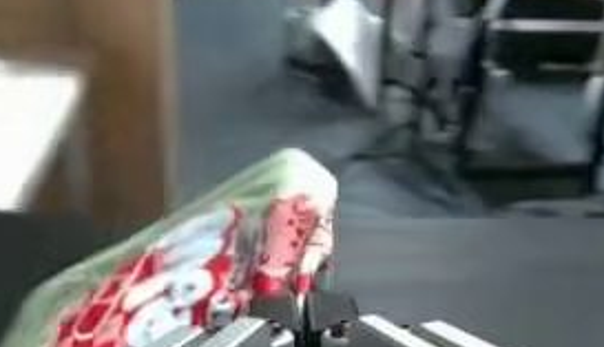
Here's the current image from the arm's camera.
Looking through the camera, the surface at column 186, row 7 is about 5249 mm away.
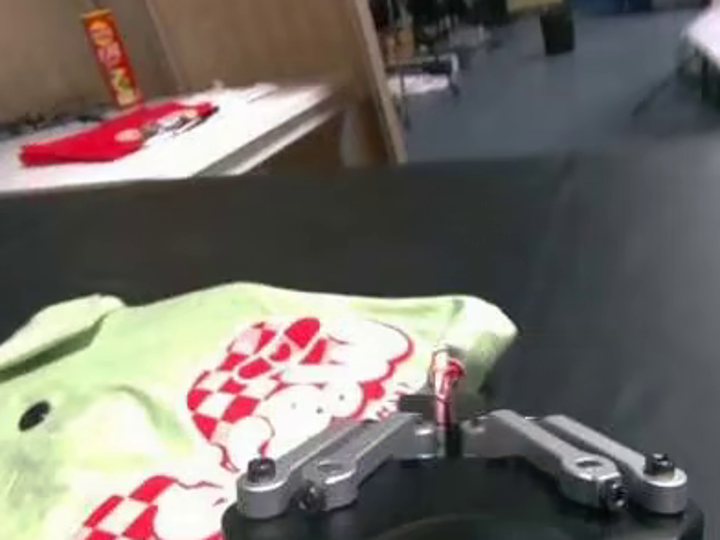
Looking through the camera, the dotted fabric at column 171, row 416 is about 253 mm away.
